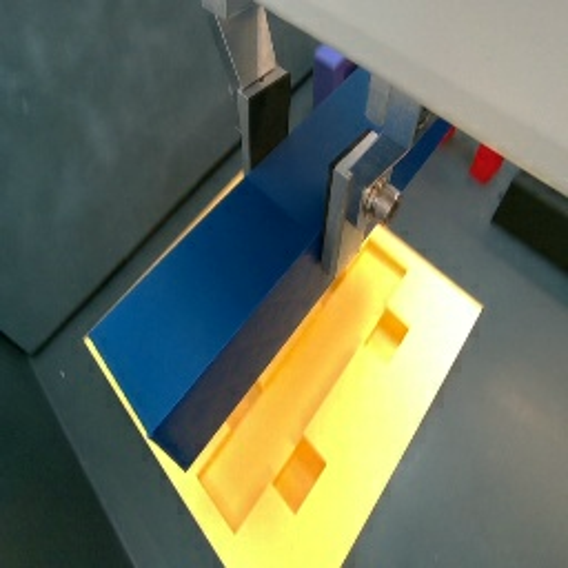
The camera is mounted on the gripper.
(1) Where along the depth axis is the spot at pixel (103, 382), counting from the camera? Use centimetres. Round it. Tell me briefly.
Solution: Roughly 33 cm from the viewpoint.
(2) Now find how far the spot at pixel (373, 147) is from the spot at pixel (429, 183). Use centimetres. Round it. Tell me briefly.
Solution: Estimated: 32 cm.
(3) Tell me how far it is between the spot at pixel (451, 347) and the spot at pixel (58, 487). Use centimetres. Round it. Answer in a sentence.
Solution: It's about 31 cm.
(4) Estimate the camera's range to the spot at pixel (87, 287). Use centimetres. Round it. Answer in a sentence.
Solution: Its depth is about 36 cm.
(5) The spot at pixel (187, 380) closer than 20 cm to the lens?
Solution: Yes.
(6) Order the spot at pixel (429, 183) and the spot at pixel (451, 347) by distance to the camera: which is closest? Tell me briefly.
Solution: The spot at pixel (451, 347), I think.
